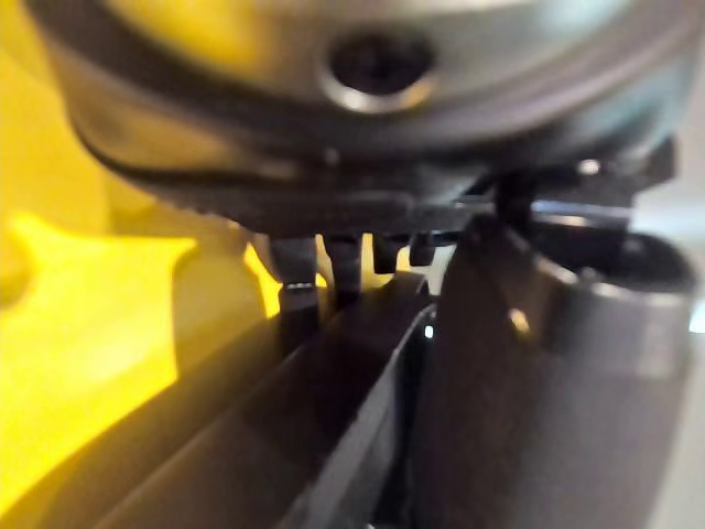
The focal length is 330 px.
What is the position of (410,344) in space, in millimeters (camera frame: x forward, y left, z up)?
(86, -11, -16)

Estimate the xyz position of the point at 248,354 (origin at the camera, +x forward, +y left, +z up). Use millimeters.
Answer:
(114, 41, -25)

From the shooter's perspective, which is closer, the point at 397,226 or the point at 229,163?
the point at 229,163

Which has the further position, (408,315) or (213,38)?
(408,315)

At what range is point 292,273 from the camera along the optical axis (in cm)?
11.1

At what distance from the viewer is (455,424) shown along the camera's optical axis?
0.064 metres

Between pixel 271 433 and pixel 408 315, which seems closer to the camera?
pixel 271 433

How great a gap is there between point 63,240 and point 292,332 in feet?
0.209

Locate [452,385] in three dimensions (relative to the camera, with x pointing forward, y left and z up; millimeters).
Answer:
(64, -17, -20)

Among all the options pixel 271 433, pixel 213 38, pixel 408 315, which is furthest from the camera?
pixel 408 315

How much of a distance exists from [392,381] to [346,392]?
0.013 metres

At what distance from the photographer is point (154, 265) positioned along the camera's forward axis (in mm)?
88

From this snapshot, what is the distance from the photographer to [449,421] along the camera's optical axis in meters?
0.065

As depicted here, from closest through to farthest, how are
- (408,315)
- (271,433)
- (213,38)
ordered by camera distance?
(213,38), (271,433), (408,315)

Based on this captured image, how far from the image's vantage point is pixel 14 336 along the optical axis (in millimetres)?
61

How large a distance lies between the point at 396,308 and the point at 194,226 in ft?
0.217

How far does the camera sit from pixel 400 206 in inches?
2.58

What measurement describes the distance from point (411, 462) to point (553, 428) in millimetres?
40

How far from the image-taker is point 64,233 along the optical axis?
0.069 m

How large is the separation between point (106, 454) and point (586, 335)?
3.92 inches

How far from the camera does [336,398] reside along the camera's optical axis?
68 mm

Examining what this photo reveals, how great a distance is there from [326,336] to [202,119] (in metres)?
0.059

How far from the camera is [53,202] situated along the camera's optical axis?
0.067m
